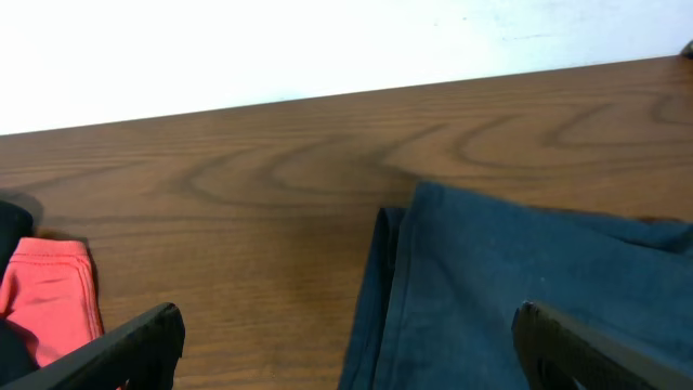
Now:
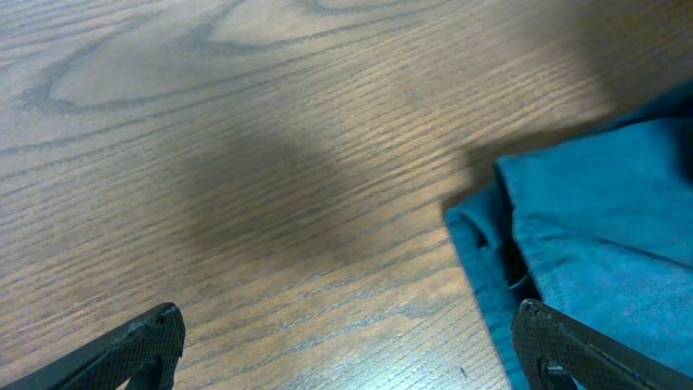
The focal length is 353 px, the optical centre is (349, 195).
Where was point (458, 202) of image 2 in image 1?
hidden
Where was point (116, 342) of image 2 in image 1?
on the gripper
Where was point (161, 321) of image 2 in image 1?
on the gripper
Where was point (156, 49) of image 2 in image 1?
[344, 160]
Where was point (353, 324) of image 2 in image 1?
out of view
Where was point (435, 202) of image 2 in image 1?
hidden
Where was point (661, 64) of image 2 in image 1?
out of view
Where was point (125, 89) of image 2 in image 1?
[317, 182]
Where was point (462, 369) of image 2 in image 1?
out of view
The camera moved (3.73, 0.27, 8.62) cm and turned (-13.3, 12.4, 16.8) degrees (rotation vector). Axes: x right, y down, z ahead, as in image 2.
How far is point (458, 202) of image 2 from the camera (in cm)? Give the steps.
Same point in image 1: hidden, so can't triangulate
Depth by eye ~ 23.7 cm
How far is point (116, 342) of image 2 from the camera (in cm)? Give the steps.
Same point in image 1: it moves with the camera, so can't triangulate
Depth by eye ~ 6.9 cm
